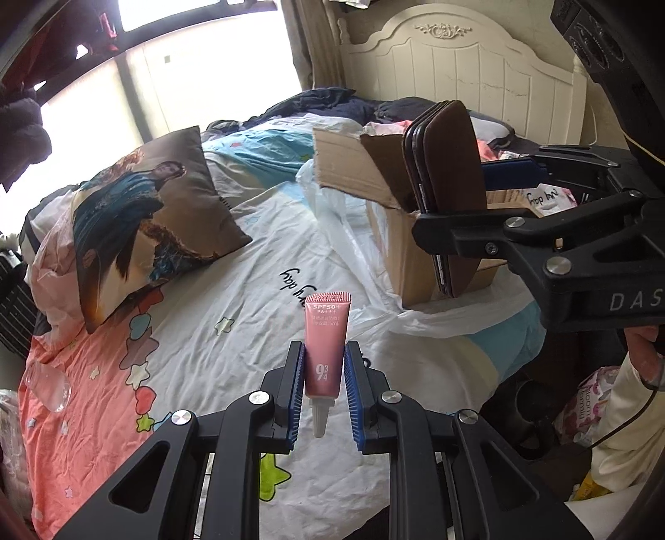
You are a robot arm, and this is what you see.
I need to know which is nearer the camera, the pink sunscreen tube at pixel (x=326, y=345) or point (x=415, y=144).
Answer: point (x=415, y=144)
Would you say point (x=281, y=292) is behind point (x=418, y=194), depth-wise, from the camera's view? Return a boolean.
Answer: true
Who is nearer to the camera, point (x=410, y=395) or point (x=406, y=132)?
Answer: point (x=406, y=132)
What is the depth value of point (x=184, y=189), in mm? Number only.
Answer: 407
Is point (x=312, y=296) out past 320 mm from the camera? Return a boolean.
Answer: false
